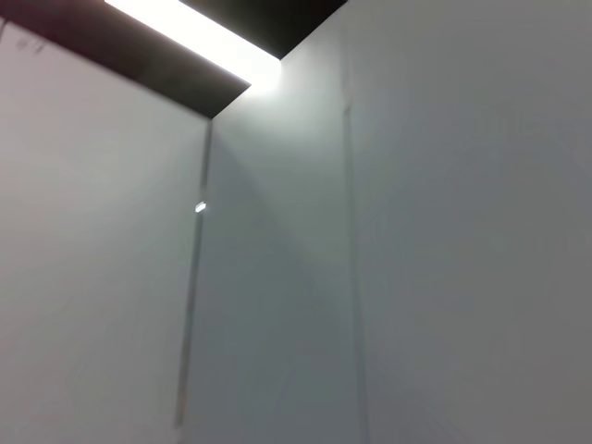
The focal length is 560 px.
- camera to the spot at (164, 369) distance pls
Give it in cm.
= 89.2
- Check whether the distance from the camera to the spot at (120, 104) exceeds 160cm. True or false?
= false
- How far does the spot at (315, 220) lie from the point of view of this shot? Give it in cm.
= 75.3
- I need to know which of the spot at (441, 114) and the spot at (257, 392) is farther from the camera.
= spot at (257, 392)
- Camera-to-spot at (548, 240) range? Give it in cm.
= 47.6
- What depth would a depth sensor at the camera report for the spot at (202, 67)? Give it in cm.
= 322.4
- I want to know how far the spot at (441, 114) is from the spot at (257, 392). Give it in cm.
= 42.2
